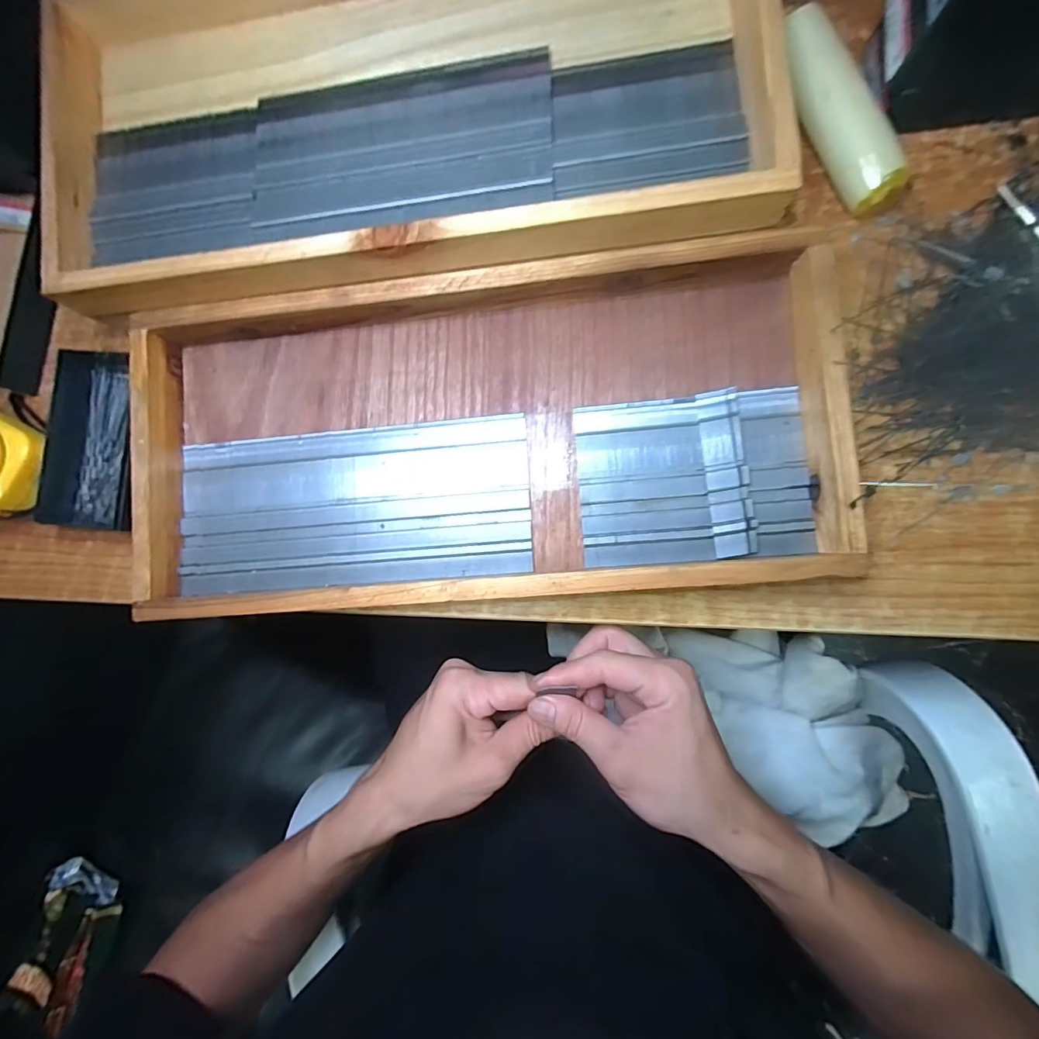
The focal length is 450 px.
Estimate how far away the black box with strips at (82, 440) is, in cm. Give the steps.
Endpoints: (82, 351), (82, 529)
Physical size ≈ 12.5 cm
Size in pixels = 529 − 351 = 178 px
Depth = focal length × physical size ÷ size in pixels = 450 × 12.5 ÷ 178 = 31.6 cm
